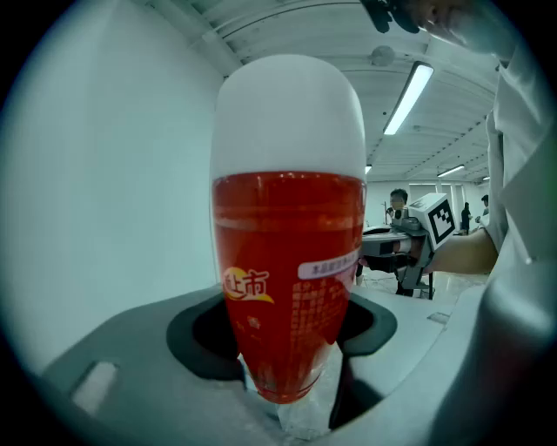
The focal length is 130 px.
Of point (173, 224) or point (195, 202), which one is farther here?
point (195, 202)

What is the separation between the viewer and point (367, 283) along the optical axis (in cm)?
234.9

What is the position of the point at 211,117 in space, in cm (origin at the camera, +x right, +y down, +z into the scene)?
(-48.7, -75.0, 72.6)

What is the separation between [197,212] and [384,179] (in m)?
5.08

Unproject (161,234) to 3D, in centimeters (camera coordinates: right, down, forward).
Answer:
(-53.2, 5.7, 47.5)

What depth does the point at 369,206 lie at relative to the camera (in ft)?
11.83

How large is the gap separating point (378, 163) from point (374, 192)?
3.213ft

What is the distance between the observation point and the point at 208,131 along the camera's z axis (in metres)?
0.73

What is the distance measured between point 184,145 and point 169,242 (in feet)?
1.73

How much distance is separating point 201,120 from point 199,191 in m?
0.48

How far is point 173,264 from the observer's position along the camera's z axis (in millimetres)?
517

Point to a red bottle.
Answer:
(287,244)

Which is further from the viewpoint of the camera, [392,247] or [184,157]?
[184,157]

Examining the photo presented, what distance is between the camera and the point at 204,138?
0.71m

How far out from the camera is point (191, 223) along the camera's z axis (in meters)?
0.64

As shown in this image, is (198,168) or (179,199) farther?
(198,168)

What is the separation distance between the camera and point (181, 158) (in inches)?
22.25

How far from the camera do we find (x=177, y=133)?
520 mm
